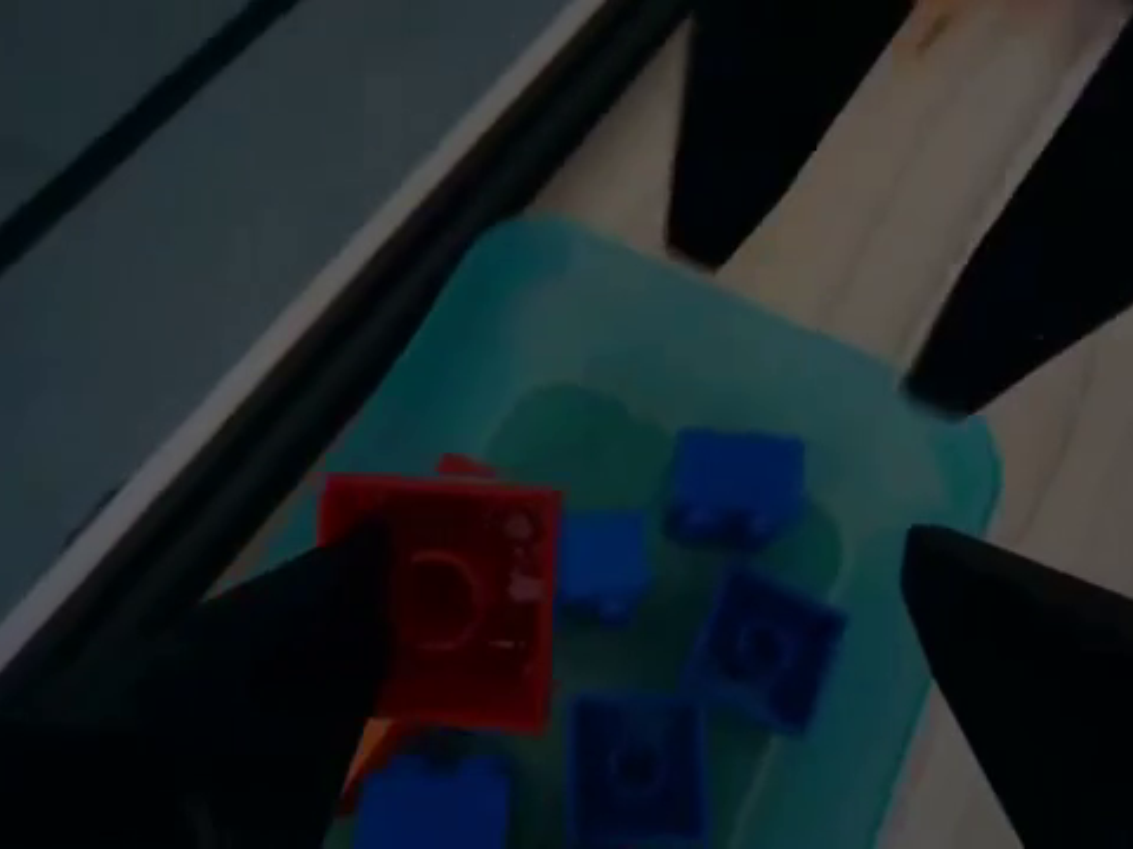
If the red block at x=473, y=529 were picked up and set down at the small blue block at x=739, y=470, it would have traveled across the image to the right.
toward the red block at x=473, y=529, the camera-relative depth direction for the small blue block at x=739, y=470: closer
